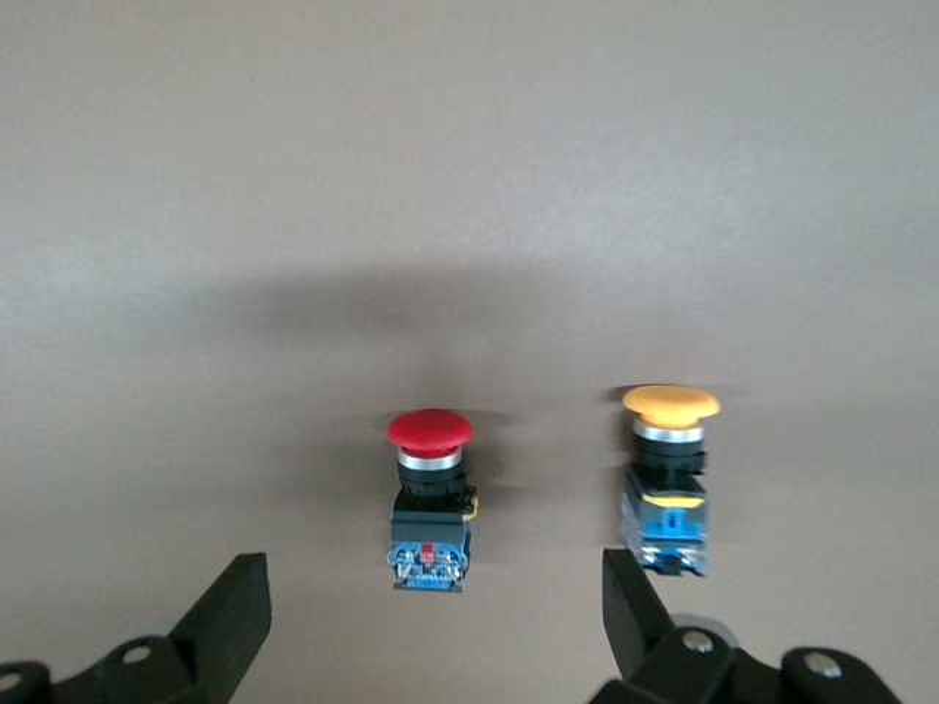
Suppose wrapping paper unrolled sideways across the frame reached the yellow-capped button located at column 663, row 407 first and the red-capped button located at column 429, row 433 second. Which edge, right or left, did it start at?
right
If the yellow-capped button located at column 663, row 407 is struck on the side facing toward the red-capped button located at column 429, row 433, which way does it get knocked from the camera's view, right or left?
right
